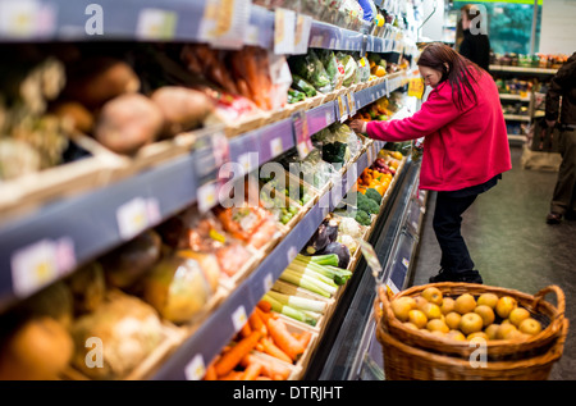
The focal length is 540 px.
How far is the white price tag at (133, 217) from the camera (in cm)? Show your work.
Edge pixels: (131, 199), (131, 237)
True size ≈ 7.4 cm
Apparent size = 237 - 199 = 38 px
Distance = focal length × true size / apparent size = 540 × 7.4 / 38 = 105.2 cm
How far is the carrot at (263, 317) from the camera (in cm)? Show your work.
Edge pixels: (254, 310), (270, 318)
True size ≈ 7.9 cm
Apparent size = √((270 - 254)² + (318 - 310)²) = 18 px
Distance = focal length × true size / apparent size = 540 × 7.9 / 18 = 237.0 cm
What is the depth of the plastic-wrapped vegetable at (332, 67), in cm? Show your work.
Edge pixels: (323, 50), (339, 88)
True size ≈ 22.7 cm
Apparent size = √((339 - 323)² + (88 - 50)²) = 41 px
Distance = focal length × true size / apparent size = 540 × 22.7 / 41 = 299.0 cm
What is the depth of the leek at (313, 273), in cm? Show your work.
Edge pixels: (288, 265), (335, 284)
True size ≈ 25.2 cm
Apparent size = √((335 - 288)² + (284 - 265)²) = 51 px
Distance = focal length × true size / apparent size = 540 × 25.2 / 51 = 266.8 cm
